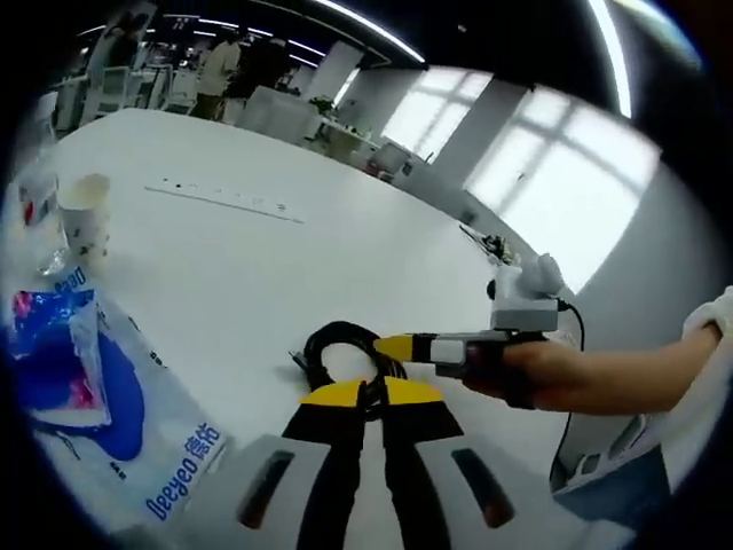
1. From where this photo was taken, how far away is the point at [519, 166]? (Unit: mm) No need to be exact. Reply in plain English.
By my estimate, the point at [519, 166] is 1987 mm from the camera.
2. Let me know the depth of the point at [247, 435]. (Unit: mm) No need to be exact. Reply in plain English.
The camera is separated from the point at [247, 435] by 129 mm.
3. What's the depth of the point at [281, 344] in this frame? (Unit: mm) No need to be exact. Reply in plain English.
From where the picture was taken, the point at [281, 344] is about 211 mm away.
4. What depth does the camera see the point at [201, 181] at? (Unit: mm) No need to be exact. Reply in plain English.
The distance from the camera to the point at [201, 181] is 323 mm.
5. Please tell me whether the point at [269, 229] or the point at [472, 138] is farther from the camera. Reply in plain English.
In this photo, of the point at [269, 229] and the point at [472, 138], the more distant one is the point at [472, 138].
